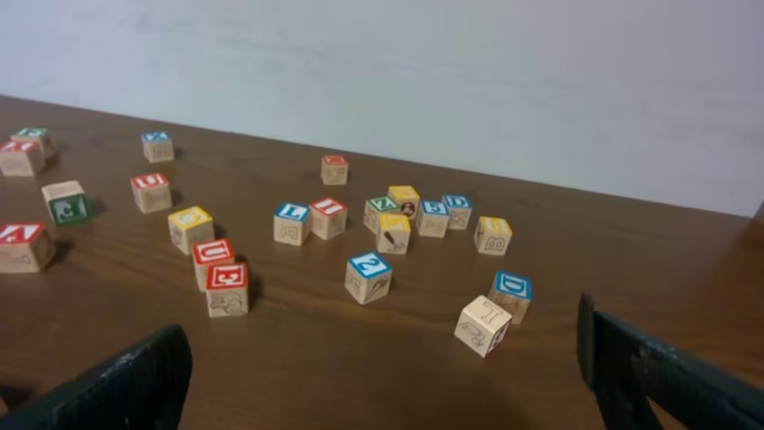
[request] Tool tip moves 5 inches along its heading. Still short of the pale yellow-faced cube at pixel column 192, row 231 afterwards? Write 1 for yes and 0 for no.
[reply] 1
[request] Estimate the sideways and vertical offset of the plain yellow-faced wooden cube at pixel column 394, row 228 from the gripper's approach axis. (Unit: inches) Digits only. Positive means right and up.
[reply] [0.6, -4.2]
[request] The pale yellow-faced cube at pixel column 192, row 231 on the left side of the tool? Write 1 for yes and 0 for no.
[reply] 1
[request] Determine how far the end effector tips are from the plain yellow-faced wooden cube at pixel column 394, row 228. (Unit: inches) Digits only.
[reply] 11.9
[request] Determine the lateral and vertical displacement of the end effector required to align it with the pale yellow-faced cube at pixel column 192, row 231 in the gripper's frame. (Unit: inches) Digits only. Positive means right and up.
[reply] [-6.8, -3.6]
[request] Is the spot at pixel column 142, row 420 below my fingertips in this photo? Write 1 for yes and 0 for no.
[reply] 1
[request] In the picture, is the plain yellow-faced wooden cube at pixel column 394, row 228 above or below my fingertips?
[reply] above
